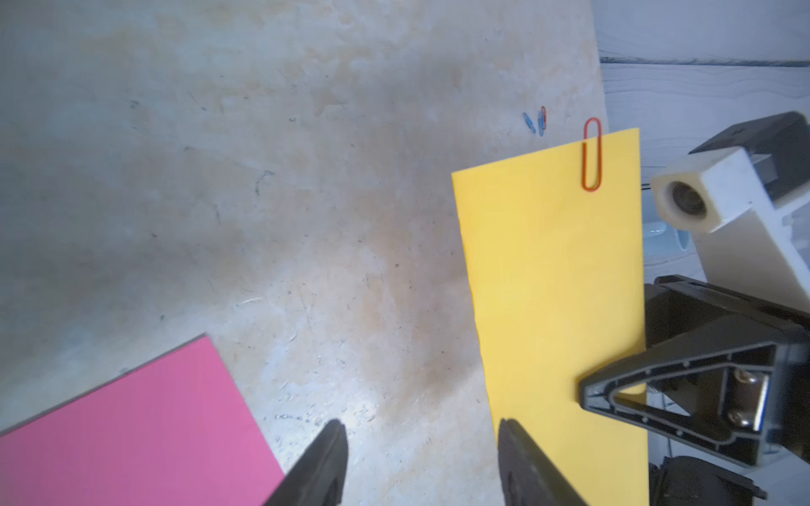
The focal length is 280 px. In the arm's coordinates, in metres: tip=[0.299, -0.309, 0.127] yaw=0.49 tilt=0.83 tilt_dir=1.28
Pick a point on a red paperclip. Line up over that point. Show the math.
Red paperclip: at (592, 160)
Where the gripper would land: (312, 365)
Gap right in the image ≈ 0.065 m
Gap up in the image ≈ 0.094 m
Image right, in the arm's axes = (cos(yaw), sin(yaw)) = (cos(0.49), sin(0.49)) = (0.882, 0.471)
Image up, in the arm's axes = (-sin(yaw), cos(yaw)) = (-0.471, 0.882)
Move = gap right × image right + gap up × image up = 0.065 × (0.882, 0.471) + 0.094 × (-0.471, 0.882) = (0.013, 0.114) m
Target = tip + move = (0.299, -0.309) + (0.013, 0.114) = (0.312, -0.195) m
Length of the move = √(0.013² + 0.114²) = 0.115 m
Already lined up (within 0.02 m)? 0.115 ≥ 0.02, so no
